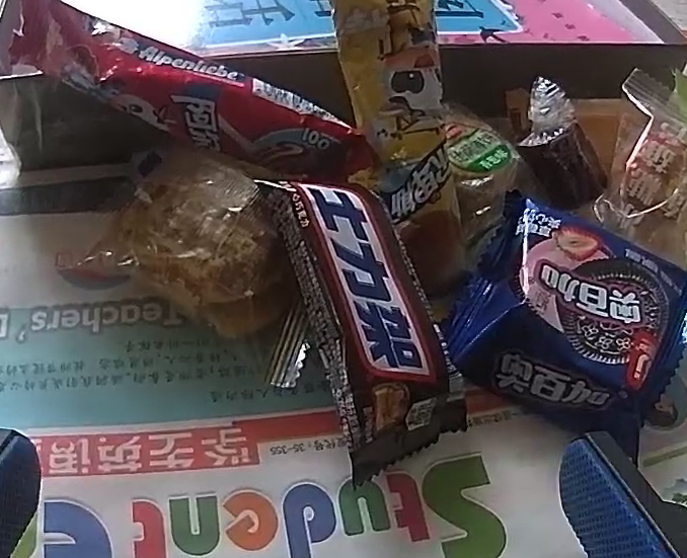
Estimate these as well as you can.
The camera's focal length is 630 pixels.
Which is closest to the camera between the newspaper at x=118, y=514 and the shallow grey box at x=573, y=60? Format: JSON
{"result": "newspaper"}
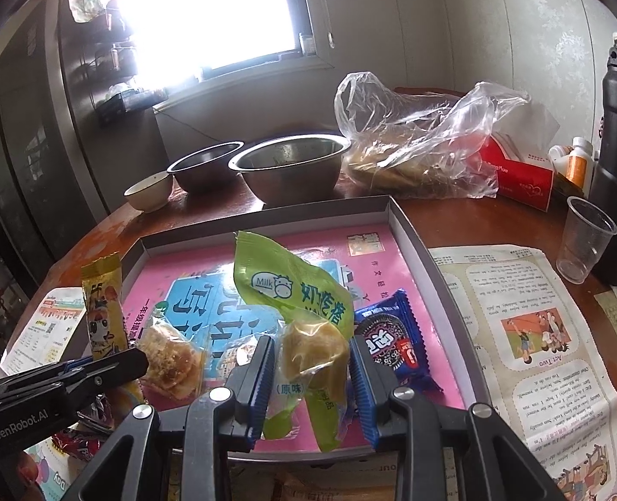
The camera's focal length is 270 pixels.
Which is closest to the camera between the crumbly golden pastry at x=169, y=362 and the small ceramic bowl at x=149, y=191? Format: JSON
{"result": "crumbly golden pastry"}
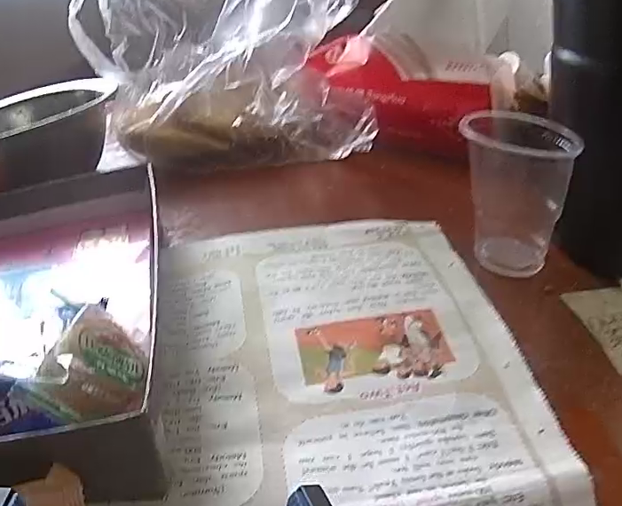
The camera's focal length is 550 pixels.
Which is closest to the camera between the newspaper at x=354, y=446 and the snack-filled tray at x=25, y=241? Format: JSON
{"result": "newspaper"}
